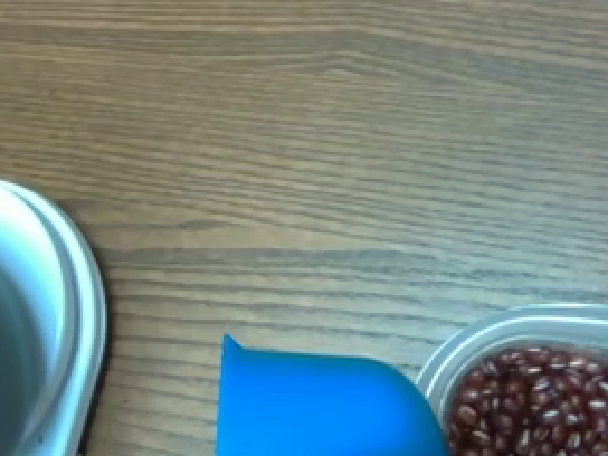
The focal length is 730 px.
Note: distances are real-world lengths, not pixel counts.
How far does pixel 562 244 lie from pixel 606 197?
0.026m

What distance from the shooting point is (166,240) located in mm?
344

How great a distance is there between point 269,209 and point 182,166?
0.051 meters

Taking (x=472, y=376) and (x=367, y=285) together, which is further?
(x=367, y=285)

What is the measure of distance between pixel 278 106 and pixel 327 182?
0.046 metres

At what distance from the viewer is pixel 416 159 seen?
32.8cm

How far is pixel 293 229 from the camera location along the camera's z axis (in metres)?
0.332

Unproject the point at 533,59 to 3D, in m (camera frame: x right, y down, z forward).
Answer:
(0.099, -0.073, 0.329)

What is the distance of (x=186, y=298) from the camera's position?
0.334 m

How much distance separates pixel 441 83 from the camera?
1.100 feet

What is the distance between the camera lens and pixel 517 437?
0.236m

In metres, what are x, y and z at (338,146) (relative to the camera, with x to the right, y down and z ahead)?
(0.015, -0.037, 0.338)

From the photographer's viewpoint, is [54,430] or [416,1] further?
[416,1]

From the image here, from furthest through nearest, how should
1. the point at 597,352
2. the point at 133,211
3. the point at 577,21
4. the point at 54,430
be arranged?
the point at 133,211 > the point at 577,21 > the point at 54,430 > the point at 597,352

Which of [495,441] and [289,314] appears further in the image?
[289,314]

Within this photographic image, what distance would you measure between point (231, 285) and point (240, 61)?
112mm

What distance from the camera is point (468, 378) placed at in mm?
238

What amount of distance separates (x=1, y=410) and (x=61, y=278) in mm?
71

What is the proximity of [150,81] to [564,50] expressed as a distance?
195 mm

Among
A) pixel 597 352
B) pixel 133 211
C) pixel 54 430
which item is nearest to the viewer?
pixel 597 352

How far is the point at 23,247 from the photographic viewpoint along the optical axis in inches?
12.40

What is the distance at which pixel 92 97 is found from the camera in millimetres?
376

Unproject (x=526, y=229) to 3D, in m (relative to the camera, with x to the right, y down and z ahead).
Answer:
(0.091, 0.001, 0.309)
